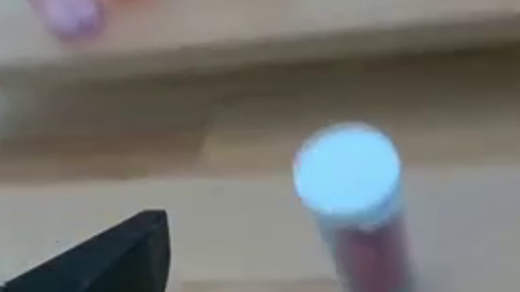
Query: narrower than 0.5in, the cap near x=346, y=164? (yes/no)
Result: no
